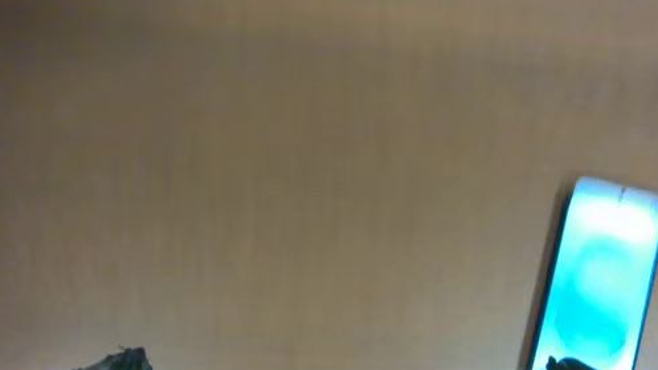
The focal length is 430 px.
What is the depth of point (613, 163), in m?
0.33
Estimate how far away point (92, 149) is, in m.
0.31
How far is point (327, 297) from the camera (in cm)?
31.7
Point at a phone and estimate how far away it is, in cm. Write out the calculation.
Position in the image: (599, 284)
Edge pixels: (546, 288), (645, 310)
Apparent size = √((645 - 546)² + (310 - 288)²) = 101 px
True size ≈ 7.6 cm
Depth = focal length · true size / apparent size = 430 · 7.6 / 101 = 32.4 cm
